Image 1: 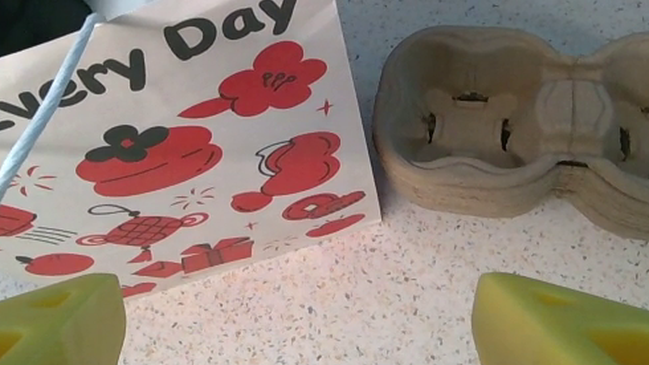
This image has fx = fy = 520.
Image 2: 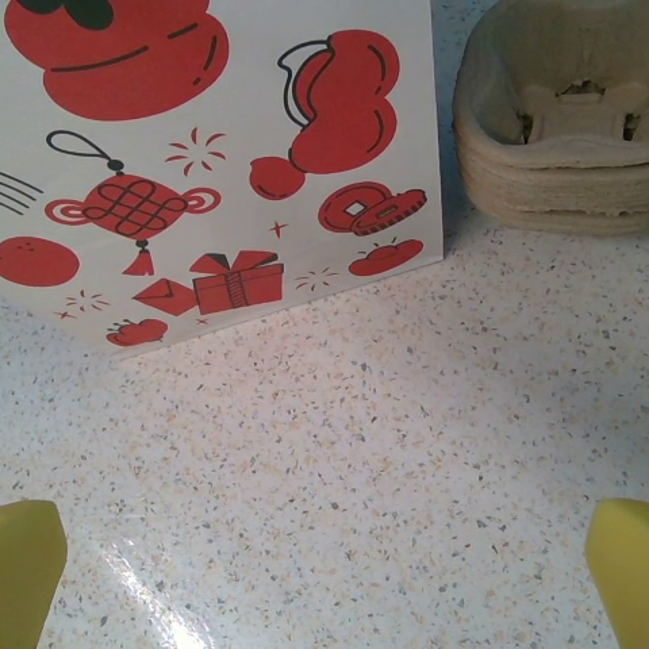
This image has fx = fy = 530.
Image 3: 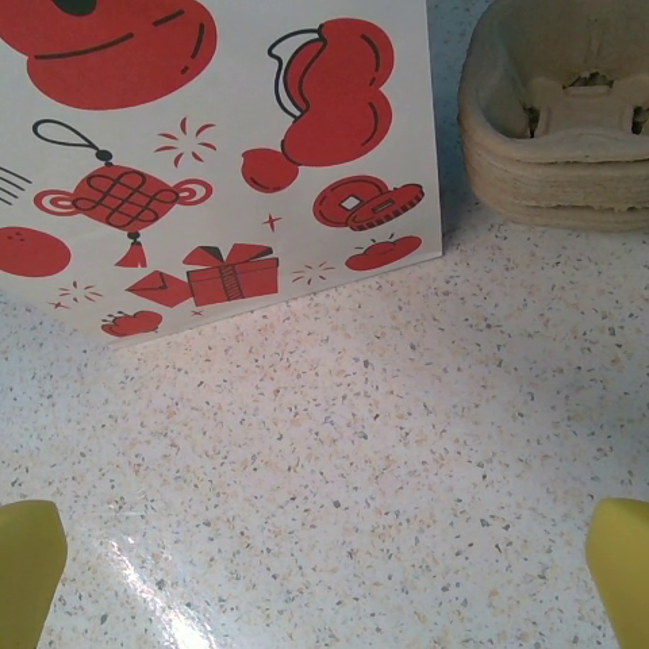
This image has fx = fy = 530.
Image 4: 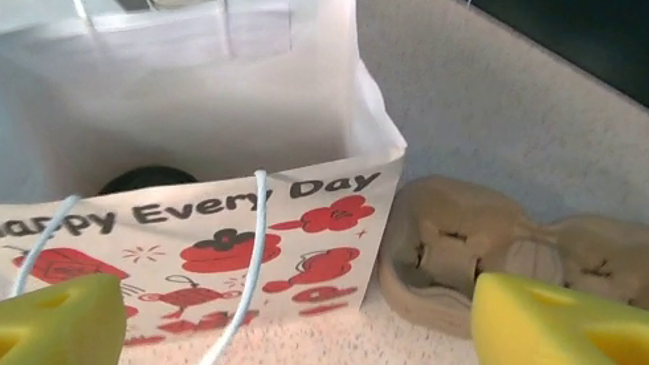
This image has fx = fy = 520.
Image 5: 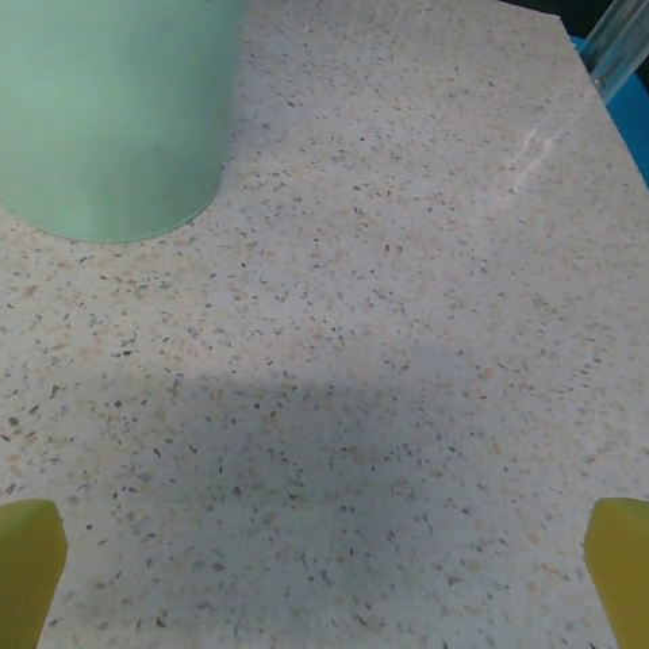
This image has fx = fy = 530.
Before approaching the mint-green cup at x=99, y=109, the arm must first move 2.7 inches to the left and 2.4 inches up.
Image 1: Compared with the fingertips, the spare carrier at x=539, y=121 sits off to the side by 5.3 inches to the right.
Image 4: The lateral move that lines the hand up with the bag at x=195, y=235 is 1.9 inches to the left.
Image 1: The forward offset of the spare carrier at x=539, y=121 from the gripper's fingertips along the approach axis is 7.1 inches.
